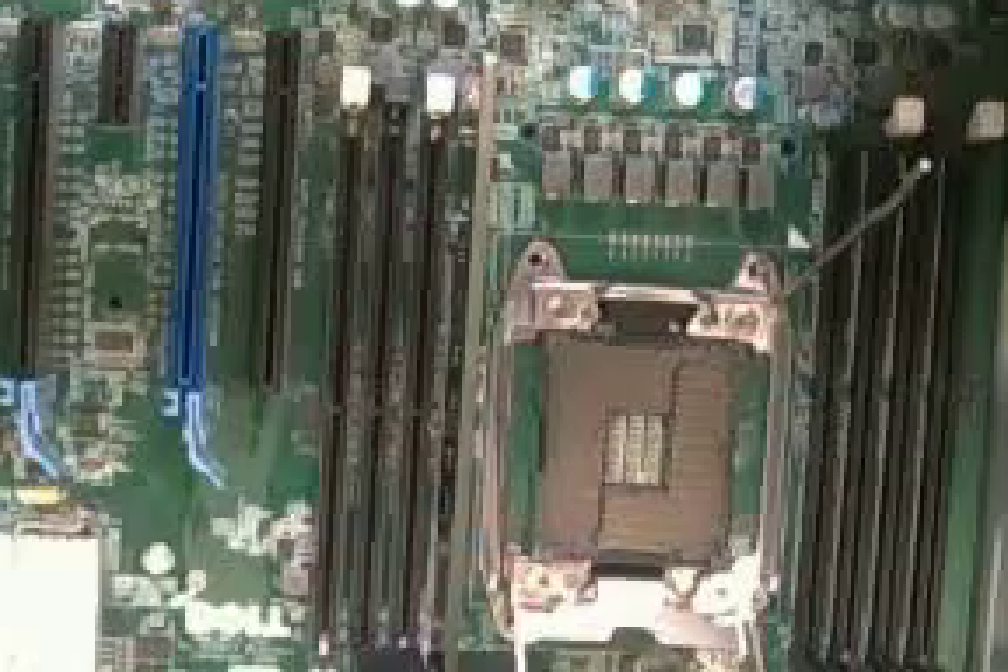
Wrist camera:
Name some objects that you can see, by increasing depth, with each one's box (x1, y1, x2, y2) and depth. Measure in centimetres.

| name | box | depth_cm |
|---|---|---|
| blue PCIe slot | [164, 24, 224, 486] | 34.1 |
| black RAM slot | [252, 32, 301, 392] | 34.1 |
| black RAM slot | [10, 18, 56, 378] | 34.1 |
| black RAM slot | [94, 21, 140, 126] | 34.3 |
| black RAM slot | [312, 112, 368, 637] | 34.7 |
| black RAM slot | [392, 119, 452, 637] | 34.8 |
| black RAM slot | [844, 158, 903, 672] | 34.9 |
| black RAM slot | [424, 147, 472, 637] | 35.0 |
| black RAM slot | [812, 150, 872, 672] | 35.0 |
| black RAM slot | [350, 102, 410, 644] | 35.1 |
| CPU socket | [483, 242, 788, 651] | 35.2 |
| black RAM slot | [791, 154, 854, 668] | 35.5 |

